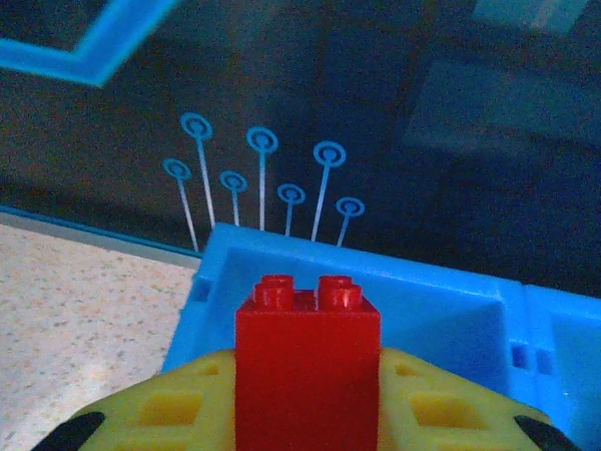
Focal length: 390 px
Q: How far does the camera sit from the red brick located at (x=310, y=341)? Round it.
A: ~8 centimeters
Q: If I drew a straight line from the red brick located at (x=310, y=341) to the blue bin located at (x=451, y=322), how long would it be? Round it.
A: ~15 centimeters
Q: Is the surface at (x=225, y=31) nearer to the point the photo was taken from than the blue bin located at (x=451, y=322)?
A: yes
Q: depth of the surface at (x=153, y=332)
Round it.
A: ~27 centimeters
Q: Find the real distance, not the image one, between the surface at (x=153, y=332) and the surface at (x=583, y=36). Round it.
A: ~28 centimeters
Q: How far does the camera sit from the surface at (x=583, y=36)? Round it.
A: ~14 centimeters
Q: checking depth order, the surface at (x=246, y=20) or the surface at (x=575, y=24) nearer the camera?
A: the surface at (x=575, y=24)
